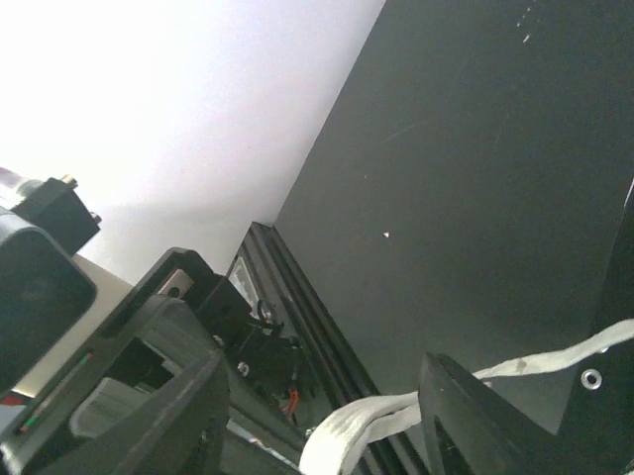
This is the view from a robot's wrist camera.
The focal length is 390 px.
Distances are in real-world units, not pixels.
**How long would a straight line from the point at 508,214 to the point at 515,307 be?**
Around 6.8cm.

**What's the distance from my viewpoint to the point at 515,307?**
Around 25.5cm.

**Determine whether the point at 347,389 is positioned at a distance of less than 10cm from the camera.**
Nope.

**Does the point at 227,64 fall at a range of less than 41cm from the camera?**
Nope.

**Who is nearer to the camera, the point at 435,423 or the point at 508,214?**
The point at 435,423.

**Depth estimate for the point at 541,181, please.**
Around 26.5cm.

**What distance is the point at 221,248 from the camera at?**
Around 70.7cm.

